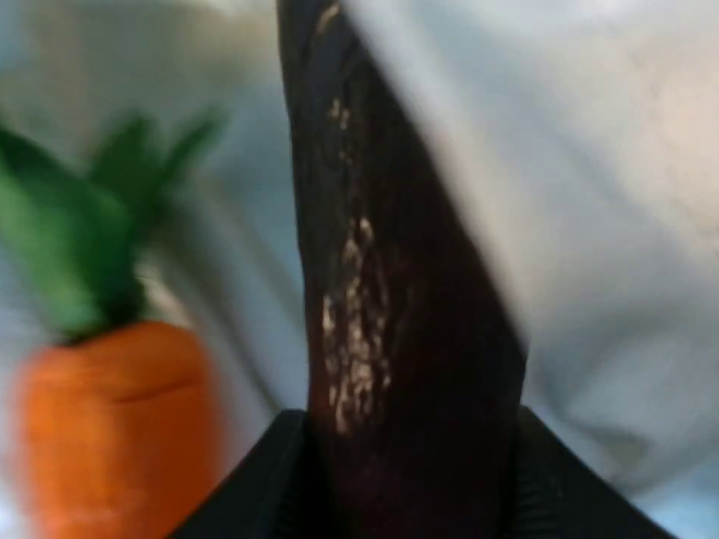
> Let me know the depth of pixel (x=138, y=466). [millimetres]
143 mm
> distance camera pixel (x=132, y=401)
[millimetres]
143 mm
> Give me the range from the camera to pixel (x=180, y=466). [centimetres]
14.8 cm
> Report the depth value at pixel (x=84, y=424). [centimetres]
14.1 cm
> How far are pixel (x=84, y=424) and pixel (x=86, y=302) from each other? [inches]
1.0 in
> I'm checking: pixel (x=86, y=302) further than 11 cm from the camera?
yes
